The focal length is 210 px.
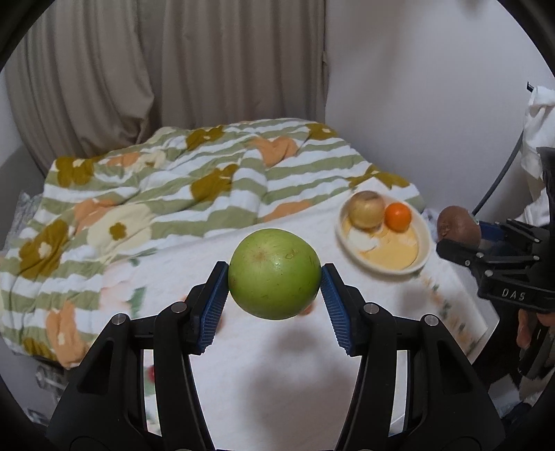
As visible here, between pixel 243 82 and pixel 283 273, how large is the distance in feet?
4.49

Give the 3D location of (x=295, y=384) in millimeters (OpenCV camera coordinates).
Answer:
(24, 219, 206)

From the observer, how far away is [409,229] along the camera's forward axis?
1.257ft

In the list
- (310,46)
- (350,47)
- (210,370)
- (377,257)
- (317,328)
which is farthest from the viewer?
(310,46)

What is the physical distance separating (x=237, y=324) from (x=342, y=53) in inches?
54.11

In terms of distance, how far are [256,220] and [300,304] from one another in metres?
0.55

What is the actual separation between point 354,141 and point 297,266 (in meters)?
1.26

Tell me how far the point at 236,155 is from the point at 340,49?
3.017 ft

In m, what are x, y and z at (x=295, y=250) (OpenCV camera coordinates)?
(0.009, 0.019, 0.104)

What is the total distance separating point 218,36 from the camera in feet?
2.98

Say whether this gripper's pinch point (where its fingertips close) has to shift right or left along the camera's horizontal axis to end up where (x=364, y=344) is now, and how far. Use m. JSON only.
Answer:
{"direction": "right", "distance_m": 0.032}

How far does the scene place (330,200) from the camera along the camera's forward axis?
48.0cm

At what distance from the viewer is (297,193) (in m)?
0.74

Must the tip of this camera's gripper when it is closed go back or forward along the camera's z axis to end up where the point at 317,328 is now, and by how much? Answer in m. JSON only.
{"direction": "forward", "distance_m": 0.134}

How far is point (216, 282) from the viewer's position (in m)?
0.10

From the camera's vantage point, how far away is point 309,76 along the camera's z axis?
1260mm

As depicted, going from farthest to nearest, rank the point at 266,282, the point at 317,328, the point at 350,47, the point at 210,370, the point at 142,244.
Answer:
the point at 350,47 > the point at 142,244 > the point at 317,328 > the point at 210,370 > the point at 266,282

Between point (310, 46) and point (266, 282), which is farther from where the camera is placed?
point (310, 46)

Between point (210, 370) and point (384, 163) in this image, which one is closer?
point (210, 370)

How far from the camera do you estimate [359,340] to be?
62 millimetres

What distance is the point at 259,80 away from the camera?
1193 mm

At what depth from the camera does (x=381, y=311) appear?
7.2 cm

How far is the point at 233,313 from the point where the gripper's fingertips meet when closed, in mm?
196

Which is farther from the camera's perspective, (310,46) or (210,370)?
(310,46)

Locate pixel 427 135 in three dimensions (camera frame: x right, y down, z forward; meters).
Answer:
(0.639, -0.326, 0.698)

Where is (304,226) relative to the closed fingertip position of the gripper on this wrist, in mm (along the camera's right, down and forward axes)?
(54, -8, 273)

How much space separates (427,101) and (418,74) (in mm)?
124
